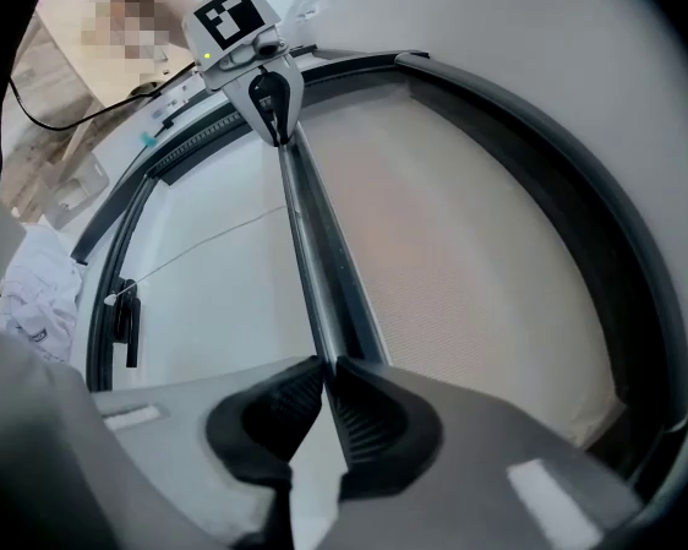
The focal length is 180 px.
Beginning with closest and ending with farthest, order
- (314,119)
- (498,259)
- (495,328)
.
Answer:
1. (495,328)
2. (498,259)
3. (314,119)

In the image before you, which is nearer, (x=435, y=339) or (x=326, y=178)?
(x=435, y=339)

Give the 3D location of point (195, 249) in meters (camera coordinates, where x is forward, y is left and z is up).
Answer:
(0.269, 0.265, 0.044)

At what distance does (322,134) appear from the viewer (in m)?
0.339

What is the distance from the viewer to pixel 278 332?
19.6 centimetres

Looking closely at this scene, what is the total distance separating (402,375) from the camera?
8.2cm

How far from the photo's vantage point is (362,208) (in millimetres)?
243

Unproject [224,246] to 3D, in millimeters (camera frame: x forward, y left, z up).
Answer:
(258, 190, 44)

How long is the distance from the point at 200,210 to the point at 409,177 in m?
0.409

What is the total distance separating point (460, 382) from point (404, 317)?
3.40 inches

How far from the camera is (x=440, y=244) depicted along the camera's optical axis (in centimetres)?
20.7

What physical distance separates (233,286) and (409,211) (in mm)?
259

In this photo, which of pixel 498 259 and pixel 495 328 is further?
pixel 498 259

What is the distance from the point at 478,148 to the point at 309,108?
1.474 ft

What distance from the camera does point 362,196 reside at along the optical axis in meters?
0.251

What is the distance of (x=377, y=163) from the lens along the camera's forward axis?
0.901ft

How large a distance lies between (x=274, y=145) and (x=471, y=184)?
0.957 feet

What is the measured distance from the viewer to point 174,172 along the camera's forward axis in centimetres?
36.4

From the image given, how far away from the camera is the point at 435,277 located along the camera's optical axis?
194 mm

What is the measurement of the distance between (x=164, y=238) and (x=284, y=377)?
1.498ft

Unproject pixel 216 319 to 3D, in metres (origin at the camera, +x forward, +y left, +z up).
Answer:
(0.213, 0.170, -0.061)

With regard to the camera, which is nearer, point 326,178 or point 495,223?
point 495,223

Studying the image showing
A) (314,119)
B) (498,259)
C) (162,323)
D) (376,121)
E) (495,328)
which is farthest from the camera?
(314,119)
